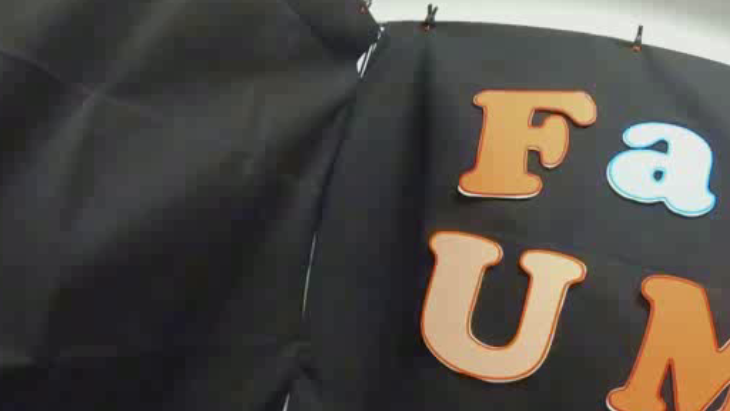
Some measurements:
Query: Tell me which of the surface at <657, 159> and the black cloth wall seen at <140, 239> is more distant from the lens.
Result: The surface at <657, 159> is the more distant one.
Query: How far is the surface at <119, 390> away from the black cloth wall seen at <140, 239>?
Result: It comes to 26.1 cm.
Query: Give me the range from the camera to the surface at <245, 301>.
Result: It's 86.0 cm away.
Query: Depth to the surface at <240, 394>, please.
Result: Roughly 83.7 cm.
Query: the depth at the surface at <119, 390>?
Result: Roughly 59.2 cm from the viewpoint.
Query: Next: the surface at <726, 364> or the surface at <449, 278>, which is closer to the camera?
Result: It looks like the surface at <726, 364> is nearer.
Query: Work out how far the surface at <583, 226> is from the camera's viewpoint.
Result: That's 81.4 cm.
